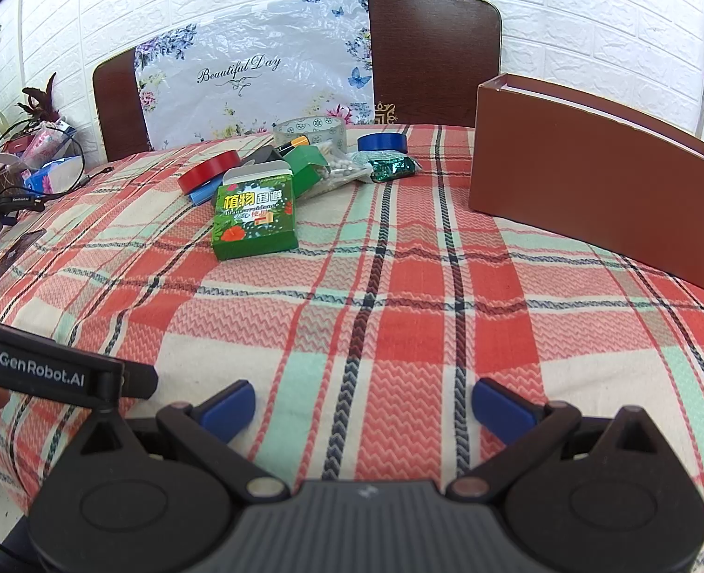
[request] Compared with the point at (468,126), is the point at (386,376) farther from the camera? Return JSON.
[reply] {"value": false}
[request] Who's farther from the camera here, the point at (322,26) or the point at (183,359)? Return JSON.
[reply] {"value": "point at (322,26)"}
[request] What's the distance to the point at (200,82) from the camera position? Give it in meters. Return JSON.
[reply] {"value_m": 0.519}
